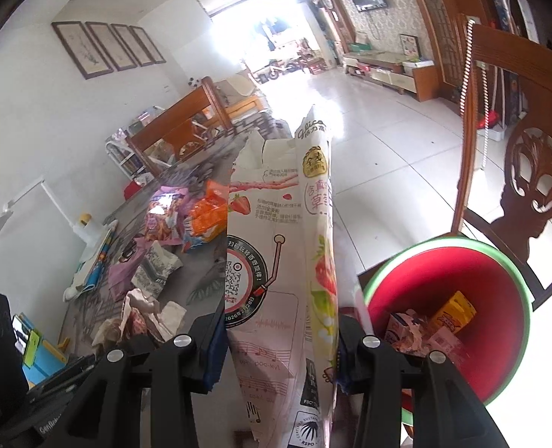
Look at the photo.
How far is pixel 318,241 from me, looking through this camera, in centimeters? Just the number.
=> 8.0
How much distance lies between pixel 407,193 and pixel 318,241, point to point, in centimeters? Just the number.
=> 134.0
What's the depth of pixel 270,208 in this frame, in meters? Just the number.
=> 0.109
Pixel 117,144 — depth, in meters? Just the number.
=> 1.045
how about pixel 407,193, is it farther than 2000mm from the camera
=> no
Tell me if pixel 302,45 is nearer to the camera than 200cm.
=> no
